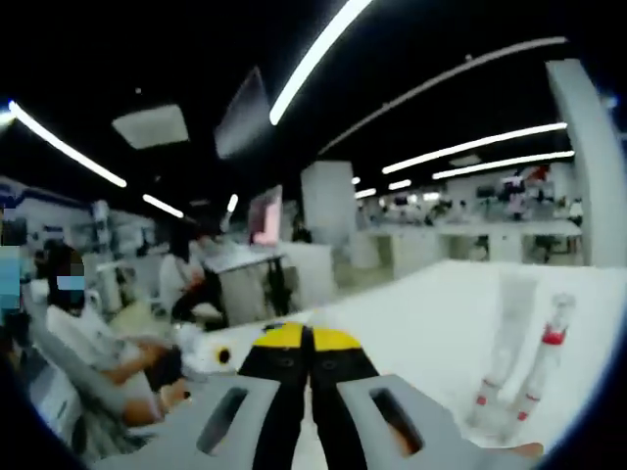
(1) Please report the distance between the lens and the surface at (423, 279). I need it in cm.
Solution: ~75.5 cm.
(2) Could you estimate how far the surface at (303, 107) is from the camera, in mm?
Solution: ~2922 mm.
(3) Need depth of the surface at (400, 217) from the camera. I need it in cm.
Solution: ~460.4 cm.
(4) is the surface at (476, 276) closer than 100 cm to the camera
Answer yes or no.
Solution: Yes.
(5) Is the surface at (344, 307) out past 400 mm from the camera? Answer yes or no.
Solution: Yes.
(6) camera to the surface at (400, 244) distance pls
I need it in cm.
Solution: ~290.0 cm.
